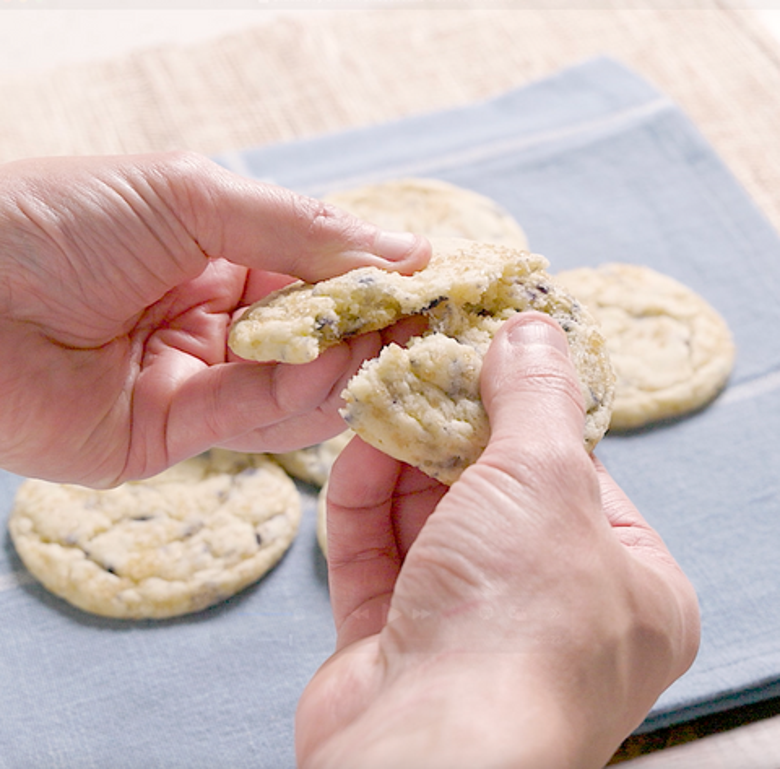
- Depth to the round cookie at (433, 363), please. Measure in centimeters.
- 31 centimetres
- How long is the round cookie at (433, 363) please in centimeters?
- 9 centimetres
